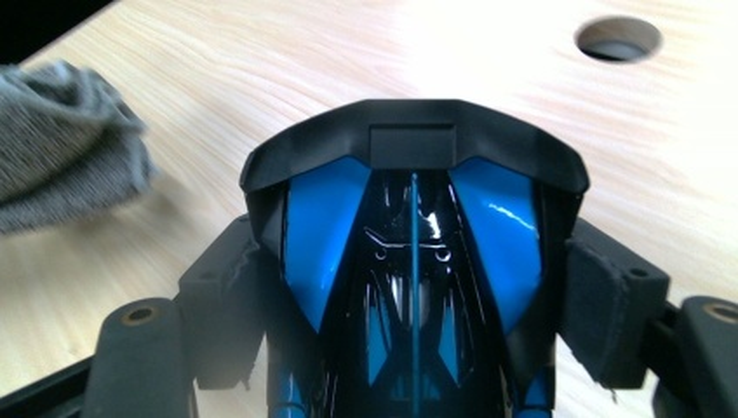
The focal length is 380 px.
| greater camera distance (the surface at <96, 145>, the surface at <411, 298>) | The surface at <96, 145> |
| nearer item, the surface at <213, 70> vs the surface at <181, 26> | The surface at <213, 70> |
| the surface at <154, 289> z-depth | 9.0 in |
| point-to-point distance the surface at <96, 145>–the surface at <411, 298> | 8.2 in |
